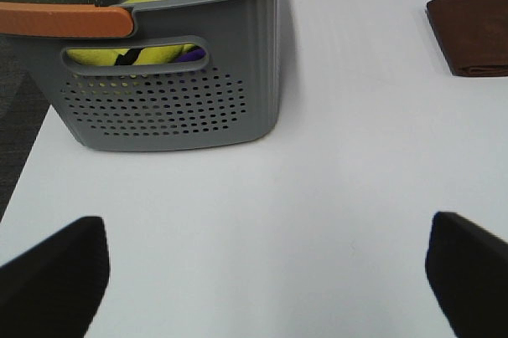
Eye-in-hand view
### From the wrist camera, does the orange-brown bar at 63,19 show up left or right of the gripper?
left

### How far does the TCP still need to travel forward to reach the level of the orange-brown bar at 63,19?
20.2 cm

### Am I supposed to move up or down in my camera frame to point at the orange-brown bar at 63,19?
up

